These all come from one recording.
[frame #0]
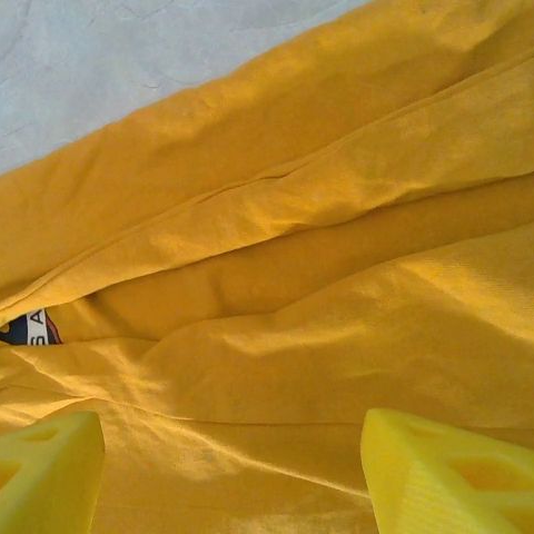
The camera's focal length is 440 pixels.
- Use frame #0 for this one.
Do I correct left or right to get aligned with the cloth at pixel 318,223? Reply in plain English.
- With the gripper as reference, the cloth at pixel 318,223 sits to the right.
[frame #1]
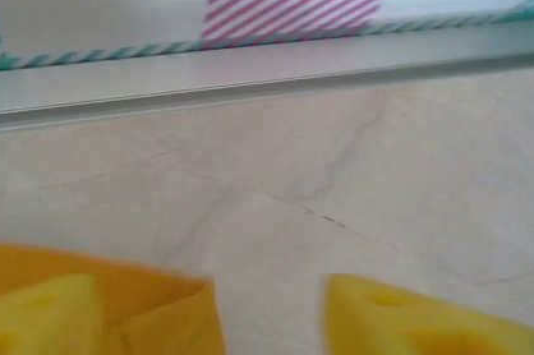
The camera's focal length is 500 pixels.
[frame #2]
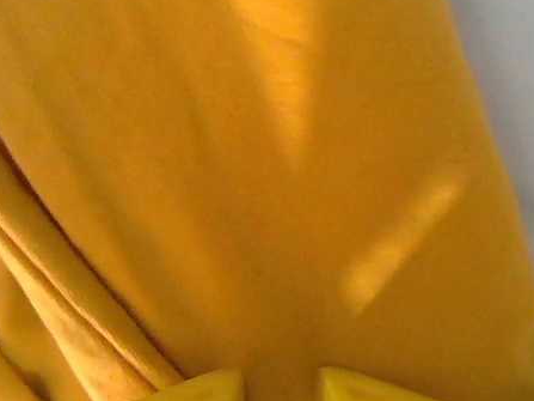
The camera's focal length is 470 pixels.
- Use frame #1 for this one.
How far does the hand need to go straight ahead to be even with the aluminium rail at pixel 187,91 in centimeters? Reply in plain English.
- Ignoring sideways offset, the aluminium rail at pixel 187,91 is ahead of the fingertips along the gripper's pointing direction by 14 cm.
